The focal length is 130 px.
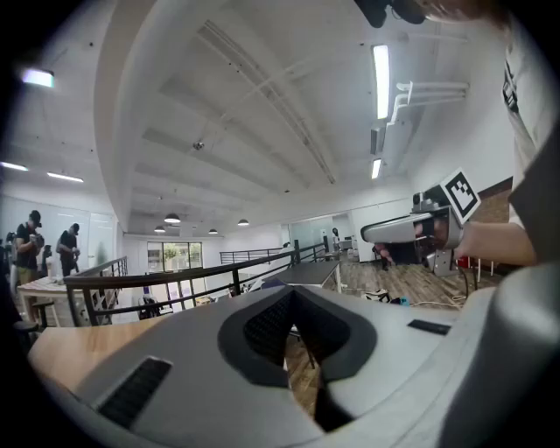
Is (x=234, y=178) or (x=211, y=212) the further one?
(x=211, y=212)

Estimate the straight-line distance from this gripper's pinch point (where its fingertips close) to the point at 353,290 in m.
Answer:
3.404

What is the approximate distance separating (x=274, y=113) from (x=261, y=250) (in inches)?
241.23

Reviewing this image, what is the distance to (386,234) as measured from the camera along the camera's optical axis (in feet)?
0.625

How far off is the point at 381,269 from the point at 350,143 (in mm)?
4038

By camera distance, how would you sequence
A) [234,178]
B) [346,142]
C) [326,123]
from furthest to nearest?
1. [234,178]
2. [346,142]
3. [326,123]

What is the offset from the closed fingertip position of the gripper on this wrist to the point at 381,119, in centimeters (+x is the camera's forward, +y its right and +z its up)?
(161.5, 171.5, 191.0)

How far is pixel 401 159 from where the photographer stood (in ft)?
12.329

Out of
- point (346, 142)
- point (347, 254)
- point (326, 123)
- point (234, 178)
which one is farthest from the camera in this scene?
point (347, 254)

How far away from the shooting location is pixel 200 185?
470.5 cm

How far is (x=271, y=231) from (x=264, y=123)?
5219mm

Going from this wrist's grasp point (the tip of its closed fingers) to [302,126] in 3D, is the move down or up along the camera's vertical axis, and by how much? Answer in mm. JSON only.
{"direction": "up", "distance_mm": 2173}

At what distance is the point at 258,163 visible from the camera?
4229mm

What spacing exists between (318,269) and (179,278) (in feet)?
6.204

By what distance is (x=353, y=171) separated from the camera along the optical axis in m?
5.024

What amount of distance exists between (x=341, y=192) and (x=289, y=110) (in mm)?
4392

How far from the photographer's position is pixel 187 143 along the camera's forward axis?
2717 millimetres

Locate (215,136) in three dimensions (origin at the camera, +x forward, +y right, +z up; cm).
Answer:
(277.6, -180.4, 214.5)

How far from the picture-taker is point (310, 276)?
5.762ft

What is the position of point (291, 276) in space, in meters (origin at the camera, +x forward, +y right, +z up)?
(1.901, 0.073, -0.824)

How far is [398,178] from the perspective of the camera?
177.43 inches

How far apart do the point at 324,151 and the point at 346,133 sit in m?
0.911

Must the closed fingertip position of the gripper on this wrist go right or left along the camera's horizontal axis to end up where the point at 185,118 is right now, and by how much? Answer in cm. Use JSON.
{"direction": "left", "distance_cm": 218.4}

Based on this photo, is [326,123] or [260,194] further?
[260,194]

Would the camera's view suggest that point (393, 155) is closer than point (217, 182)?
Yes

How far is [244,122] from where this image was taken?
2537 millimetres

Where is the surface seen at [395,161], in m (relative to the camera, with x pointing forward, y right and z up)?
(3.915, 4.129, 2.281)
